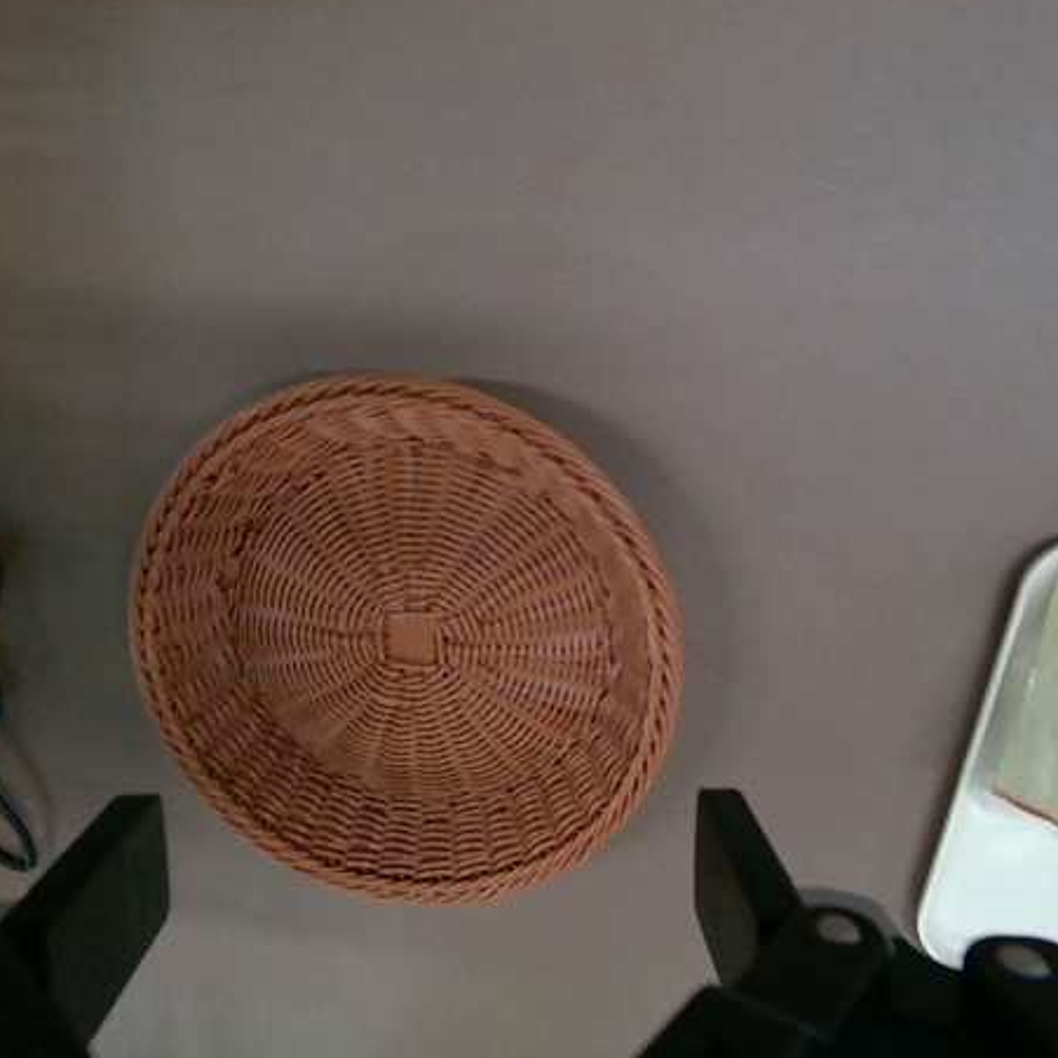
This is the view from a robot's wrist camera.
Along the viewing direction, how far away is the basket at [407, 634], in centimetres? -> 50.4 centimetres
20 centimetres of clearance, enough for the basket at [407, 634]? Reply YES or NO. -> NO
